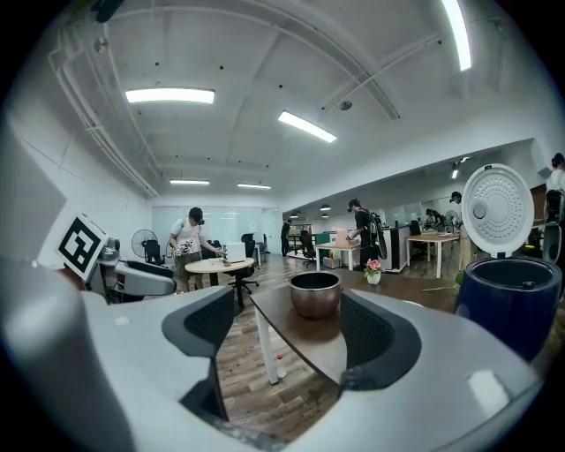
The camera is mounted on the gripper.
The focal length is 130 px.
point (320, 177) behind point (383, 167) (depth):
1.71 m
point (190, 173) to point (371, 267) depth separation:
3.63 m
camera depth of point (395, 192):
4.49 m
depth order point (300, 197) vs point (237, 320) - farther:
Point (300, 197)
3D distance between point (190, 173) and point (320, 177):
4.77 m
